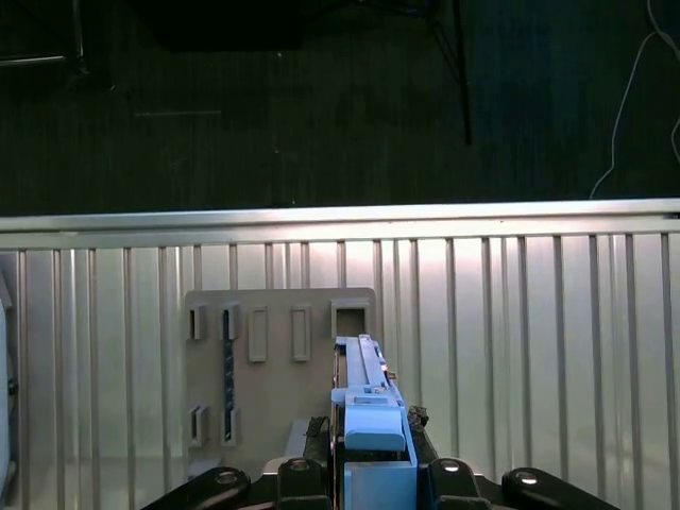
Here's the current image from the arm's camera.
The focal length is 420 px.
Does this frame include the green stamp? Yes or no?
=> no
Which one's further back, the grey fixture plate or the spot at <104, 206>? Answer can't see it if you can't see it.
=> the spot at <104, 206>
